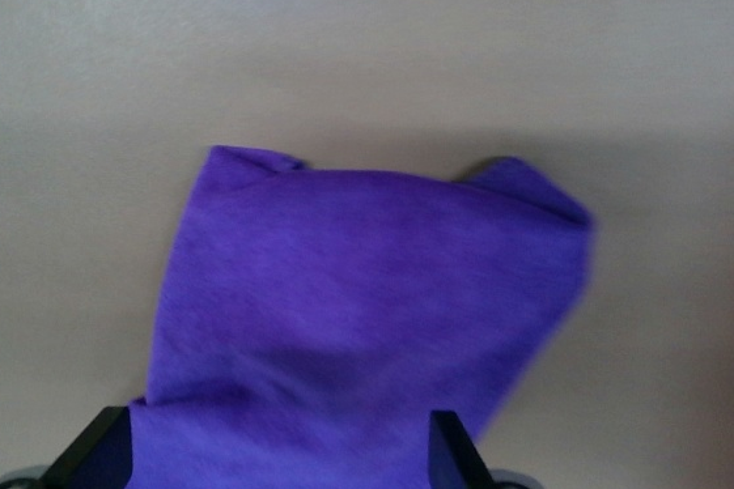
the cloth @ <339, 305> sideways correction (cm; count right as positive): 1.9
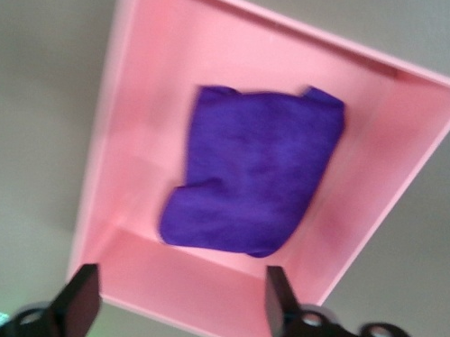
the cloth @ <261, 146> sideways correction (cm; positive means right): 6.6
